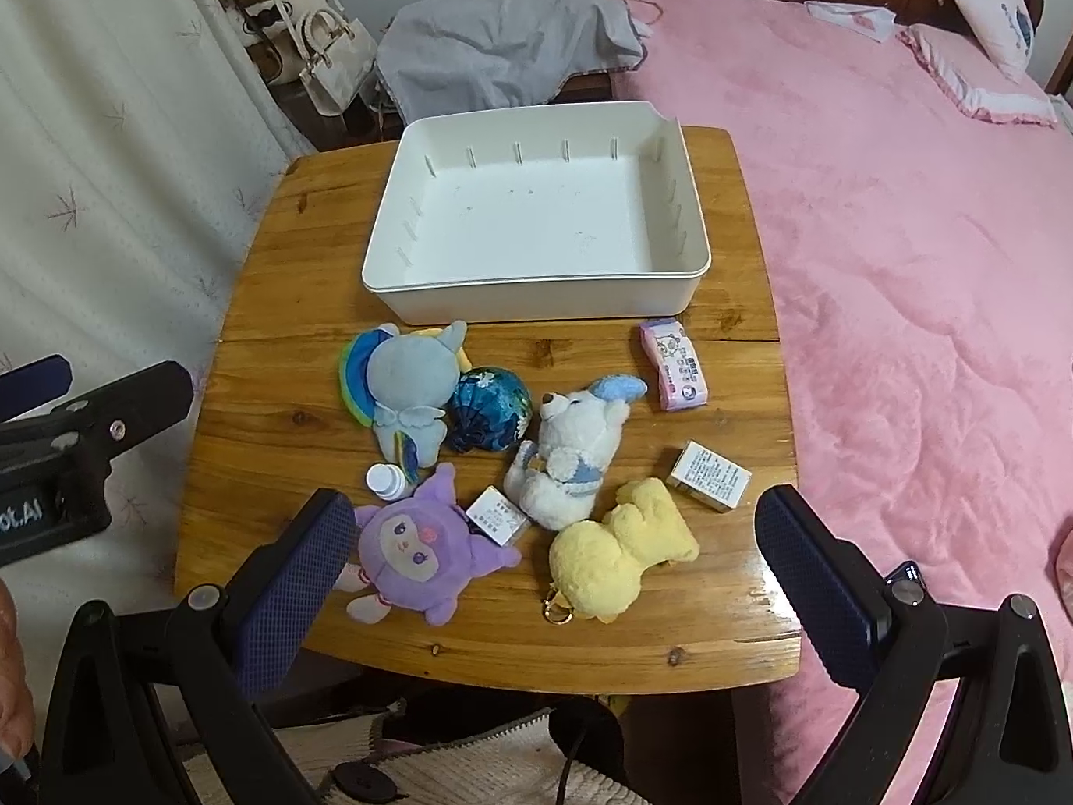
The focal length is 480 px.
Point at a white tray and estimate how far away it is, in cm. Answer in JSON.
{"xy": [559, 211], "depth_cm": 52.7}
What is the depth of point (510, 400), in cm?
40.3
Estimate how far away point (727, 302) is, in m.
0.47
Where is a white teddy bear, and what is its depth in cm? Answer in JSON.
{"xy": [555, 475], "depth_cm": 34.0}
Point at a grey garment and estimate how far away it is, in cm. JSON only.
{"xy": [508, 42], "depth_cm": 82.3}
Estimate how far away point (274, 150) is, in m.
0.71
